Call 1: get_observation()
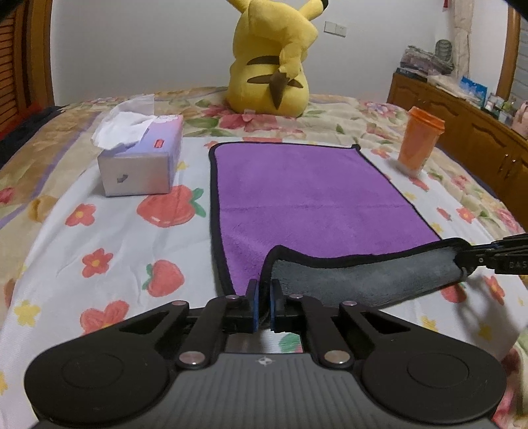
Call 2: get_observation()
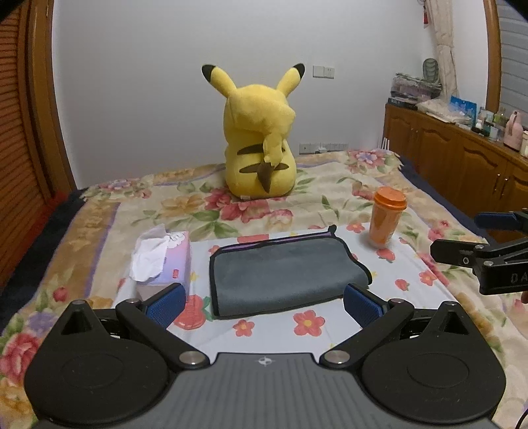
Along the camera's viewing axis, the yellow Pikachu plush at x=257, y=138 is 0.700 m out.
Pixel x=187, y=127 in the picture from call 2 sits 1.522 m from the camera.
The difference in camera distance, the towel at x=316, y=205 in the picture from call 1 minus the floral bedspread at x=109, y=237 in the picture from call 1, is 0.084 m.
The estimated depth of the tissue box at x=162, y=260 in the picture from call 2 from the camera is 0.422 m.
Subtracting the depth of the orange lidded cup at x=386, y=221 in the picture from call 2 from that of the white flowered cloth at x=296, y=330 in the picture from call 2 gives -0.128 m.
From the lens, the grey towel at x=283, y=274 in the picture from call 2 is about 0.471 m away.
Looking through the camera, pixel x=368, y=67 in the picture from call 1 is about 1.456 m away.
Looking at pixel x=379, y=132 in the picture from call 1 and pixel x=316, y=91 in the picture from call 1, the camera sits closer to pixel x=379, y=132 in the picture from call 1.
